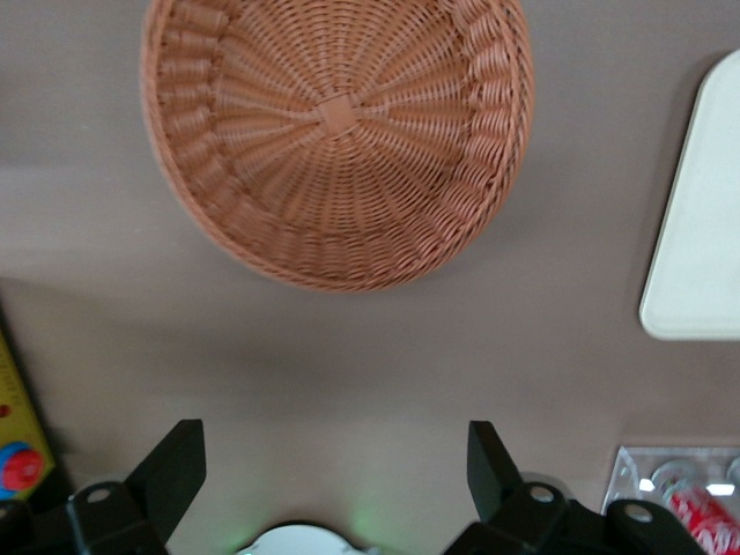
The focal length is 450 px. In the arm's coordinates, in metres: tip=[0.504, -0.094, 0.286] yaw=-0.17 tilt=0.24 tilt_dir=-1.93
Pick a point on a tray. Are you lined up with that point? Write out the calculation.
Tray: at (698, 253)
Spot straight below the gripper: (370, 225)
Offset right in the image ≈ 0.313 m
Offset up in the image ≈ -0.032 m
Image right, in the arm's axes = (cos(yaw), sin(yaw)) = (cos(-0.17), sin(-0.17)) = (0.986, -0.169)
Image up, in the arm's axes = (-sin(yaw), cos(yaw)) = (0.169, 0.986)
Move = offset right · image right + offset up · image up = 0.313 · (0.986, -0.169) + (-0.032) · (0.169, 0.986) = (0.303, -0.084) m
Target = tip + move = (0.504, -0.094) + (0.303, -0.084) = (0.807, -0.178) m
Distance to move = √(0.303² + (-0.084)²) = 0.314 m
Lined up (within 0.02 m)? 0.314 ≥ 0.02, so no
